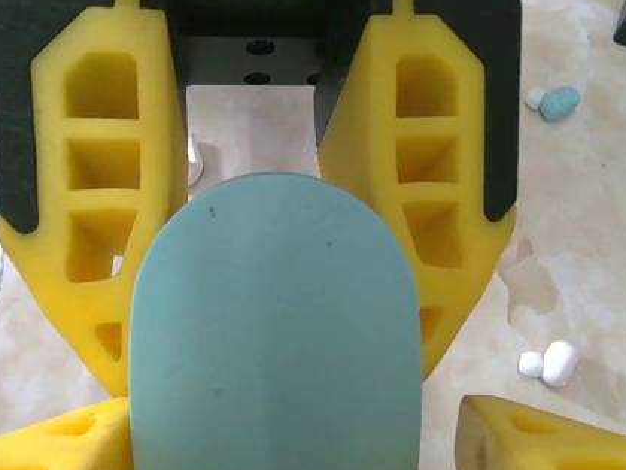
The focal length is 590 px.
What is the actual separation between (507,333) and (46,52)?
0.255m

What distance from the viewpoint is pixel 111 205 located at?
88 mm

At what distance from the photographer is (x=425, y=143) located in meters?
0.095

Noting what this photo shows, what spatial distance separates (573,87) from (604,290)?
0.387 ft

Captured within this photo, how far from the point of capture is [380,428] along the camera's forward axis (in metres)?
0.081

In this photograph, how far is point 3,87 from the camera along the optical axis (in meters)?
0.084

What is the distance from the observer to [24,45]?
84 millimetres

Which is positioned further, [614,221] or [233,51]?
[614,221]

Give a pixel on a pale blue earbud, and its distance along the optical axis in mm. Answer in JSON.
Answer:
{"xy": [555, 103], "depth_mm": 316}

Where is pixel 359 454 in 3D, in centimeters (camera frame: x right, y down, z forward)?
(0.6, 3.0, 8.1)

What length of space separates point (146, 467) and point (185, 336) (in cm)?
1.8

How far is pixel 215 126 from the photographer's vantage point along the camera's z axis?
336mm

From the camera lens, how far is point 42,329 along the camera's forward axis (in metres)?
0.300

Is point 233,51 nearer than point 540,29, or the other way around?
point 233,51

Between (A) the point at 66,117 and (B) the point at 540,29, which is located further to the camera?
(B) the point at 540,29

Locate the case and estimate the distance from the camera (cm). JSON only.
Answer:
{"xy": [272, 364], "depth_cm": 7.9}

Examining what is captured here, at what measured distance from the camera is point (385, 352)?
8.1 cm

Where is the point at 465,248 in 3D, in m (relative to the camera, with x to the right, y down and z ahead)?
(0.025, 0.002, 0.097)

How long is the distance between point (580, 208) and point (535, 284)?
49 mm
